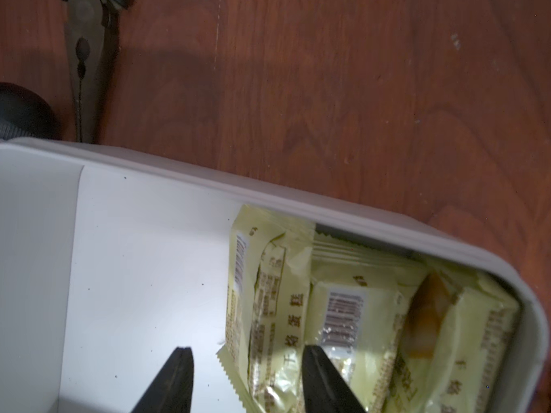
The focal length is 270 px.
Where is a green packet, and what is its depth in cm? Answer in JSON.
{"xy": [366, 281], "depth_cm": 10.2}
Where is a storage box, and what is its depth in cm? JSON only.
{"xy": [94, 231], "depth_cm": 15.0}
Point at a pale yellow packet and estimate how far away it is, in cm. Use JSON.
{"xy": [460, 322], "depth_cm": 8.4}
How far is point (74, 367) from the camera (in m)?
0.164
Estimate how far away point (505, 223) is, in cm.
12.4
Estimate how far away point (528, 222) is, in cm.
12.2
